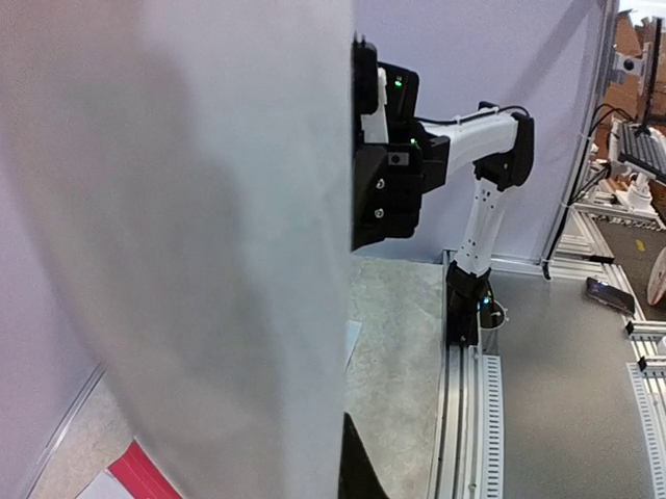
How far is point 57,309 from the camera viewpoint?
1.866ft

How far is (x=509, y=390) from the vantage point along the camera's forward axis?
594mm

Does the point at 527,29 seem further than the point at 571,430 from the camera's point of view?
Yes

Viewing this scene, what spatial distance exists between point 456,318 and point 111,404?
760 millimetres

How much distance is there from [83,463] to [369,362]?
2.031 feet

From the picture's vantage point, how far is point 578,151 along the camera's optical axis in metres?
0.666

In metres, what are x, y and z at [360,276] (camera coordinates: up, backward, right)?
(-0.078, -0.883, 0.076)

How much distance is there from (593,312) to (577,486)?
1.504 feet

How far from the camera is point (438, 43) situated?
63.8cm

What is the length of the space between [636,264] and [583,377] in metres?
0.551

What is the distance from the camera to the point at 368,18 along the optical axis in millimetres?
641

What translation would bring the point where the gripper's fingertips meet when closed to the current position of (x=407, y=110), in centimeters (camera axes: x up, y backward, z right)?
(17.7, -21.6, 7.1)

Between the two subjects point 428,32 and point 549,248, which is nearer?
point 428,32

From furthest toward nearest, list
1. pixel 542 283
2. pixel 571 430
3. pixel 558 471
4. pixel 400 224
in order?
pixel 542 283 → pixel 571 430 → pixel 558 471 → pixel 400 224

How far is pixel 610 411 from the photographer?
0.509 metres

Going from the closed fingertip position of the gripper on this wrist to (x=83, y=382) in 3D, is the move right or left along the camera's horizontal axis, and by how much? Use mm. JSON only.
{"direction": "left", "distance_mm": 558}

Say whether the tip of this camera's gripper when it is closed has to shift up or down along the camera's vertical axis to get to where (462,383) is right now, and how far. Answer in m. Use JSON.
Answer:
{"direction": "down", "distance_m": 0.216}

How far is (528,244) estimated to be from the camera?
2.819 ft

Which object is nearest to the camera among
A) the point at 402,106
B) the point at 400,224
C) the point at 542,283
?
the point at 400,224

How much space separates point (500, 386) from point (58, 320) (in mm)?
898

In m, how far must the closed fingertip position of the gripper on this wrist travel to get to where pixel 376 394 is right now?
0.579

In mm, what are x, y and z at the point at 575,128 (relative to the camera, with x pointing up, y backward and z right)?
(266, -648, 562)

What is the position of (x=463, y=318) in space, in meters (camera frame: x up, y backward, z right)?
(-0.159, -0.714, 0.286)

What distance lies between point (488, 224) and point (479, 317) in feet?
0.862

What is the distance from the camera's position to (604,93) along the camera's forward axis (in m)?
0.575

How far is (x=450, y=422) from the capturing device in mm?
557

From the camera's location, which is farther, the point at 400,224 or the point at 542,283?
the point at 542,283
